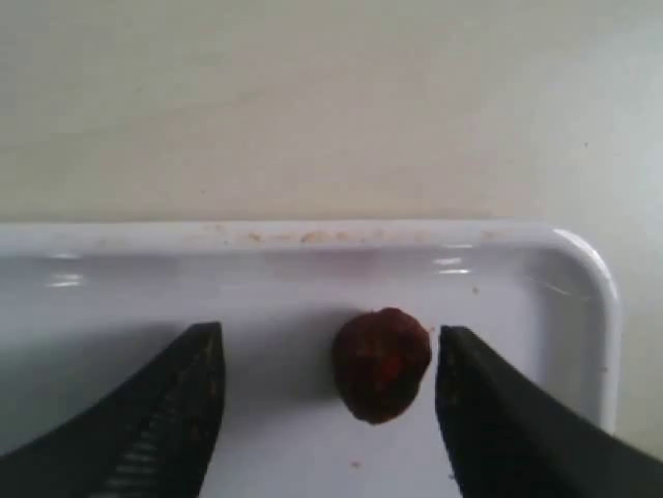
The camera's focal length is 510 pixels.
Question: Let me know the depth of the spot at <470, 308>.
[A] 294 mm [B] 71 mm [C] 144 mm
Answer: C

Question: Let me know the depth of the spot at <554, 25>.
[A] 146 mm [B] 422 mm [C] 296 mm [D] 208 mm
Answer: A

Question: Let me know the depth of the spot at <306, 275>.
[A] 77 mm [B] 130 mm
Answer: B

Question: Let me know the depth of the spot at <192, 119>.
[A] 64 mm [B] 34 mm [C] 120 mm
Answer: C

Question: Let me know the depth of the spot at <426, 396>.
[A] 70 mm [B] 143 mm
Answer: B

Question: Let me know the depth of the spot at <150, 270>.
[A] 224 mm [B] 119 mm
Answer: B

